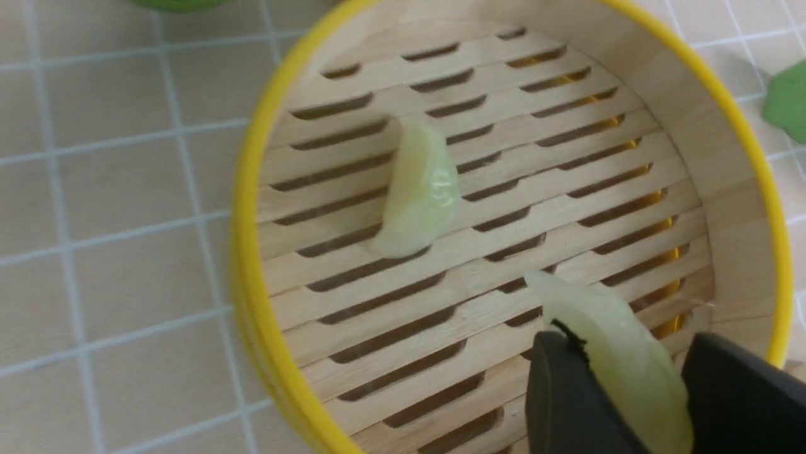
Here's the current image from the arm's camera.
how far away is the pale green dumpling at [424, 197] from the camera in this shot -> 211 mm
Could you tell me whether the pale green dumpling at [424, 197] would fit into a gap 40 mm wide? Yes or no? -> yes
